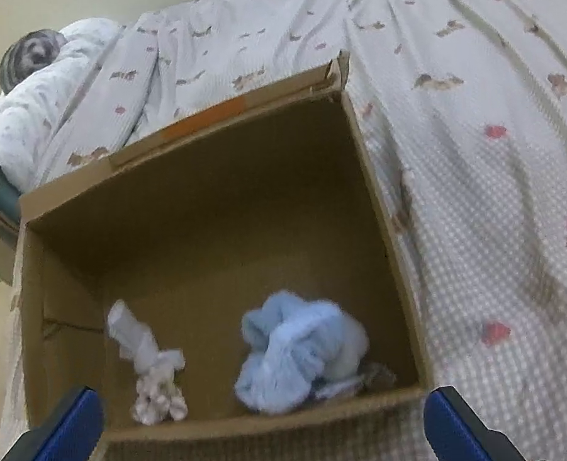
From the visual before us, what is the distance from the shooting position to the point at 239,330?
0.989 ft

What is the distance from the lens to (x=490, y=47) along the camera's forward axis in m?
0.456

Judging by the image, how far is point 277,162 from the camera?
0.291 meters

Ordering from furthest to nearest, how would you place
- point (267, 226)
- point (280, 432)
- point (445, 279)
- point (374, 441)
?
1. point (267, 226)
2. point (445, 279)
3. point (280, 432)
4. point (374, 441)

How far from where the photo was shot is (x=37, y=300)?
27.6 cm

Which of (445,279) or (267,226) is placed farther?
(267,226)

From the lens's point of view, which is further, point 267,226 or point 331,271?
point 267,226

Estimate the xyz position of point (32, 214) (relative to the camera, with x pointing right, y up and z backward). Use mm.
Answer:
(-229, 22, -302)

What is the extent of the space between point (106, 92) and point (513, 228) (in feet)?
2.711

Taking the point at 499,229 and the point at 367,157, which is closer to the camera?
the point at 367,157

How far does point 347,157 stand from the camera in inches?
11.69

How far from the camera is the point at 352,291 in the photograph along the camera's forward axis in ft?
0.938

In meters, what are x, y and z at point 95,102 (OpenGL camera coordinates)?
(-0.406, 0.294, -0.749)

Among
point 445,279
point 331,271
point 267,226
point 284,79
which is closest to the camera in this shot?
point 445,279

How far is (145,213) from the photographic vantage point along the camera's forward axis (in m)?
0.319

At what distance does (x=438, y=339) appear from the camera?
250mm

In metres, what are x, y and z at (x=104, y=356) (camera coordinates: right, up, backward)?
(-0.174, -0.119, -0.333)

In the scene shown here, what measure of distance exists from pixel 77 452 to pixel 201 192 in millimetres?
247

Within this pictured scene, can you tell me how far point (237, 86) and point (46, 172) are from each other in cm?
38.2

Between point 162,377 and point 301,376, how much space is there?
13.2cm

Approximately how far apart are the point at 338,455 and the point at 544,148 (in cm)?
31.5

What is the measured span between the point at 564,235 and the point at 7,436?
0.608 m

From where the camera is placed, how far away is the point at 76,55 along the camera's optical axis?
0.975m
